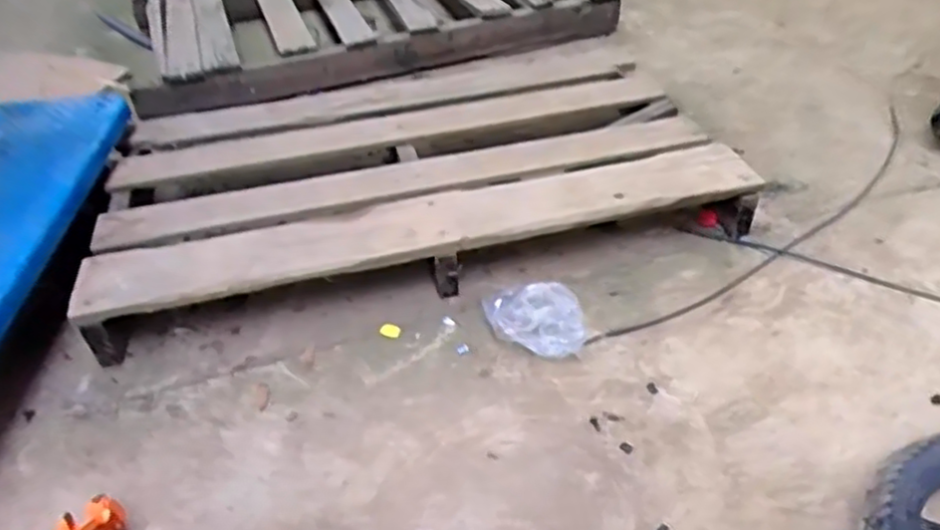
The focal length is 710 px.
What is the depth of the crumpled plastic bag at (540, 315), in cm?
109.4
